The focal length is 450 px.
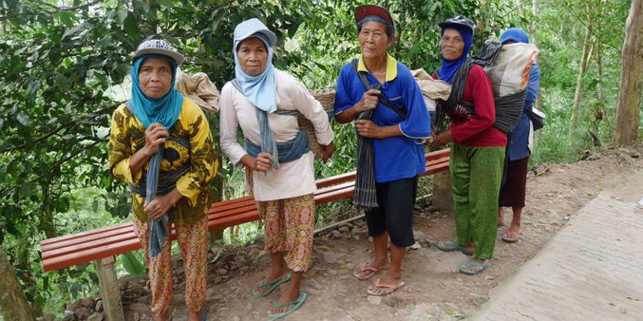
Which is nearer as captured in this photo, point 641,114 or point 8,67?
point 8,67

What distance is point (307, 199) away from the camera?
2858 mm

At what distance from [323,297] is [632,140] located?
7.39 meters

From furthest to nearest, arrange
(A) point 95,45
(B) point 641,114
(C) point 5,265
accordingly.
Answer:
1. (B) point 641,114
2. (A) point 95,45
3. (C) point 5,265

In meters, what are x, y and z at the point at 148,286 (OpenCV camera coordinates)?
(-1.34, 0.97, 3.44)

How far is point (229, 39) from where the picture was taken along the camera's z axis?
3.22 metres

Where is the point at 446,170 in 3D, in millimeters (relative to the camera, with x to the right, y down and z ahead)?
(1260, 101, 4493)

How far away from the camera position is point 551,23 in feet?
35.4

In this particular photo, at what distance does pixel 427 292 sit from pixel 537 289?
74 cm

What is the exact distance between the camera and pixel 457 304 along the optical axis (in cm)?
300

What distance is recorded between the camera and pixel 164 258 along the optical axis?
8.63 ft

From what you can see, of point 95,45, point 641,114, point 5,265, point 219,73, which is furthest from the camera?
point 641,114

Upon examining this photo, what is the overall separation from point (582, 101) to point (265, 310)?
11063 mm

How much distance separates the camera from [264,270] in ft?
11.6

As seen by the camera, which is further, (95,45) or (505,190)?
(505,190)

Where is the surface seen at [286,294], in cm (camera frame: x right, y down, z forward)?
(-24, 91, 302)

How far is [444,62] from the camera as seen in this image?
10.6 ft

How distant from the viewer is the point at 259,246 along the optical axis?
156 inches

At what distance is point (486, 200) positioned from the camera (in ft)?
10.8

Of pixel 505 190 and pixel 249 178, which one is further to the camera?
pixel 505 190

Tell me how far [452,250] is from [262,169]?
77.1 inches

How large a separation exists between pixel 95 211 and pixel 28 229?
855 millimetres

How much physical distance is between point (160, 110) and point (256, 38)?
0.68 meters
